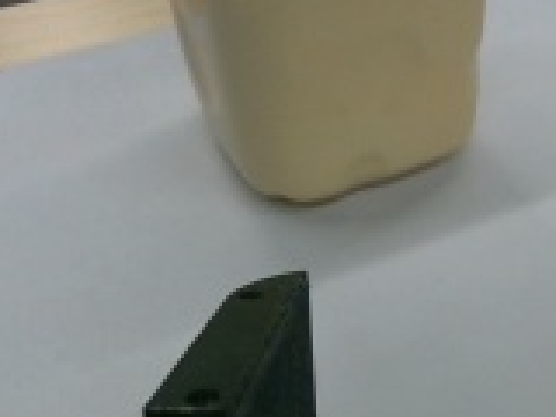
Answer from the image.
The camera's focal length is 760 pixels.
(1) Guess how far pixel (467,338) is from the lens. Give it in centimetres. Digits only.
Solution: 20.4
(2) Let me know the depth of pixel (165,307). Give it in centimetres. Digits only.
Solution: 22.8
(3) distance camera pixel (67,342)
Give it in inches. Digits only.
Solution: 8.8
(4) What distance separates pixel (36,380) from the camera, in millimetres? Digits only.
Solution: 214
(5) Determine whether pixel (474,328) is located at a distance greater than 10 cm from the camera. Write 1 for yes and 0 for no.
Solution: 1
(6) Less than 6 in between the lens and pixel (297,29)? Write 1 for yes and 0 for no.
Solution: 0
